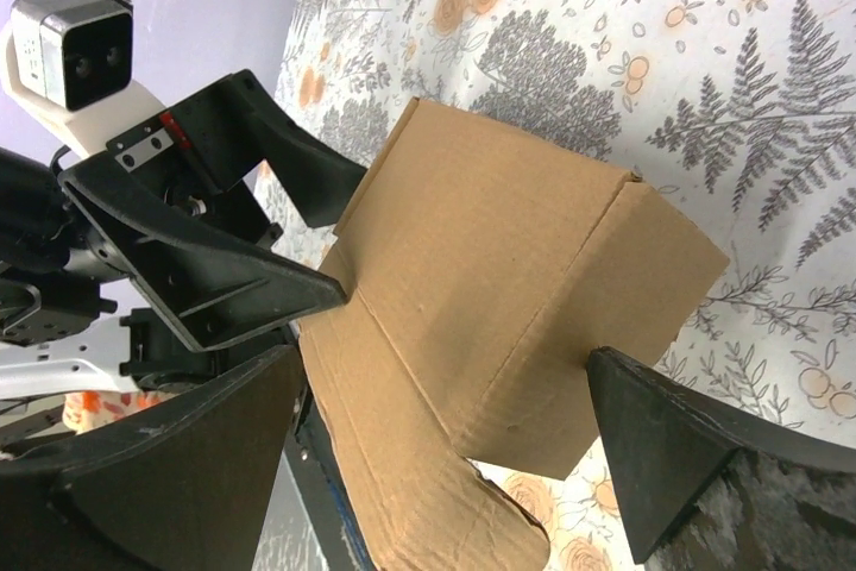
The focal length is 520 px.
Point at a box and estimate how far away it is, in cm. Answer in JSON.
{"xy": [516, 258], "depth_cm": 15.6}
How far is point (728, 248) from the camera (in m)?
0.196
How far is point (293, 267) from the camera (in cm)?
23.4
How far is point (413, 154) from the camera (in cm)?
24.8
